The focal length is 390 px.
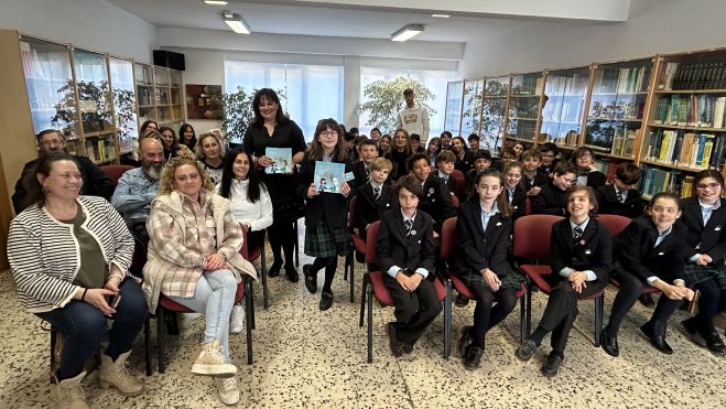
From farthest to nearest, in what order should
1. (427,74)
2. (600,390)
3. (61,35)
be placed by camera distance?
(427,74) → (61,35) → (600,390)

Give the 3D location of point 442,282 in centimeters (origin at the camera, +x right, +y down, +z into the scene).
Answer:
(53, 53, 265)

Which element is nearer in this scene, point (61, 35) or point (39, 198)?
point (39, 198)

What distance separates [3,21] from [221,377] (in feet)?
14.6

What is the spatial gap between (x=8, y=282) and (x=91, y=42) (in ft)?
12.9

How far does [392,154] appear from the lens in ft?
16.8

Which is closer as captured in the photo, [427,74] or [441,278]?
[441,278]

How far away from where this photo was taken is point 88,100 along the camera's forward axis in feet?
16.5

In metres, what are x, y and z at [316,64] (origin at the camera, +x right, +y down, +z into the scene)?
(-1.12, -3.39, 9.54)

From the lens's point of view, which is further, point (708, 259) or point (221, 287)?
point (708, 259)

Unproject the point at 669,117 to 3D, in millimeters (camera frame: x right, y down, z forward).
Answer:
(3242, -921, 4168)

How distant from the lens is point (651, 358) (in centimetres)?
273

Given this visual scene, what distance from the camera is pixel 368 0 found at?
4387 millimetres

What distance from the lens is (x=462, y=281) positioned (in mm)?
2664

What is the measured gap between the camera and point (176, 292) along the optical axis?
88.1 inches

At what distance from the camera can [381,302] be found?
2494 mm

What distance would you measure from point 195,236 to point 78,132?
11.5 feet

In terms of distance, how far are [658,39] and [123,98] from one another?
728 centimetres

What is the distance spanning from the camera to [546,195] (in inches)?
151

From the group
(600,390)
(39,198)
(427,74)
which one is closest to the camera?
(39,198)

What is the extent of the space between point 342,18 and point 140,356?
6.16 metres

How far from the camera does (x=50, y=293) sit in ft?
6.31

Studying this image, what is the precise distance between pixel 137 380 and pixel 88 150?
3.89m
